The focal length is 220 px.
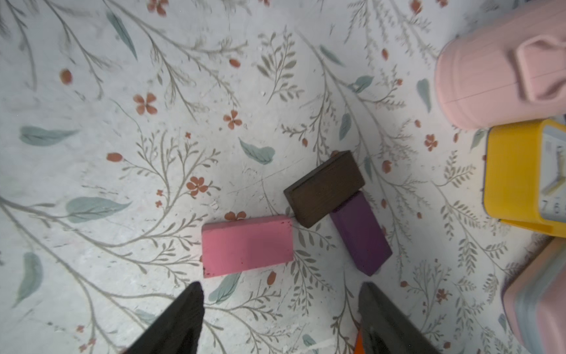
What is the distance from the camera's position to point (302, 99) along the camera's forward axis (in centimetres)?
17.4

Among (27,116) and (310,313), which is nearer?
(27,116)

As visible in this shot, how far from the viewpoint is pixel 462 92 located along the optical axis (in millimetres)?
203

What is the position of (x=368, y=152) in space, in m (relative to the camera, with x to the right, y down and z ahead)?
(0.076, -0.021, 0.195)

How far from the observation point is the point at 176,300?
8.3 centimetres

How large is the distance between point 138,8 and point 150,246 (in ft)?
0.463

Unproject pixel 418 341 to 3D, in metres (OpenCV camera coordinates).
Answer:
(0.039, 0.044, 0.065)

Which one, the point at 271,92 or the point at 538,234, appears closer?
the point at 271,92

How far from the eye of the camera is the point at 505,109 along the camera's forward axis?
18.5cm

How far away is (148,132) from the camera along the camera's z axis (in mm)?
140

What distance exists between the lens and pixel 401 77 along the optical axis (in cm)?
20.8

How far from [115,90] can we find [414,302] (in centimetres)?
29.0

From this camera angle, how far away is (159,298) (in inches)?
5.66

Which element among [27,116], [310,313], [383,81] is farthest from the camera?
[383,81]

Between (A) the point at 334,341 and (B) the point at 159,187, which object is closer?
(B) the point at 159,187

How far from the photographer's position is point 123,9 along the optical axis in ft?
0.441

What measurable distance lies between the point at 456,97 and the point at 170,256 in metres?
0.276

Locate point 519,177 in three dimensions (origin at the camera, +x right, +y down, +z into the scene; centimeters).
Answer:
(23.7, 0.0, 21.9)

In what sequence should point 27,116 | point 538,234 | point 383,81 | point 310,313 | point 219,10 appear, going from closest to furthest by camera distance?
1. point 27,116
2. point 219,10
3. point 310,313
4. point 383,81
5. point 538,234

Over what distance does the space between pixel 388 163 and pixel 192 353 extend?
0.191 m

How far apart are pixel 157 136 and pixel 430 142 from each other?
24.2cm

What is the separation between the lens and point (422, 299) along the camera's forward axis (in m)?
0.216

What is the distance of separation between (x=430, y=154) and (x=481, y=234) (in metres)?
0.111
